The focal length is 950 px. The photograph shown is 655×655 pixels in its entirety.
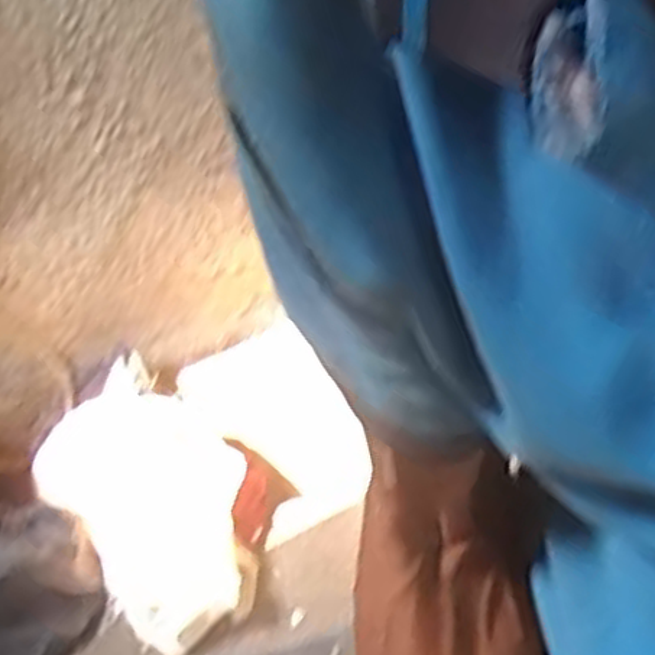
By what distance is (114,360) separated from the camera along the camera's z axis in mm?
1707

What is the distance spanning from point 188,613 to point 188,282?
2.018 ft

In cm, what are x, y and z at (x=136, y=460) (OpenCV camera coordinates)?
(-30.6, 21.3, 152.5)

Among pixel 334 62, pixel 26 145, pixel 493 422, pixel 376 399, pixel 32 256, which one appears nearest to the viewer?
pixel 334 62

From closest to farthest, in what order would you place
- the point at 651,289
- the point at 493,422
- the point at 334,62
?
the point at 651,289 < the point at 334,62 < the point at 493,422

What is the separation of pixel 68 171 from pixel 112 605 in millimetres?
659

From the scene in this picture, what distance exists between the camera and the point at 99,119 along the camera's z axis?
4.669 feet

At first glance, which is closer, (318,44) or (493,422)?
(318,44)

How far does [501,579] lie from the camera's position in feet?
1.379

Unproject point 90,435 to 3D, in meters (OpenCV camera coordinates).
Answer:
(-0.390, 0.178, 1.559)

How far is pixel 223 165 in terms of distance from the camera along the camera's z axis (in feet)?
5.285

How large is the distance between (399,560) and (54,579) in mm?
1078

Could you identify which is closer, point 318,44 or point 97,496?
point 318,44

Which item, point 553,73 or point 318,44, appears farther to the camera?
point 318,44

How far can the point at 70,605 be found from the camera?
1.378 metres

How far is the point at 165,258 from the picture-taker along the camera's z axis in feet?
5.479

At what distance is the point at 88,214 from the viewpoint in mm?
1529

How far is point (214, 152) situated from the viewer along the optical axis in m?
1.582

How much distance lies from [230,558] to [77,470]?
29.5cm

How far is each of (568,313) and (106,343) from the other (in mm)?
1561

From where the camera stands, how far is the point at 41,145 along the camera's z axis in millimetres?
1392

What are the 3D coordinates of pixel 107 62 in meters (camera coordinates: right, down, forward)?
(-0.321, -0.387, 1.365)
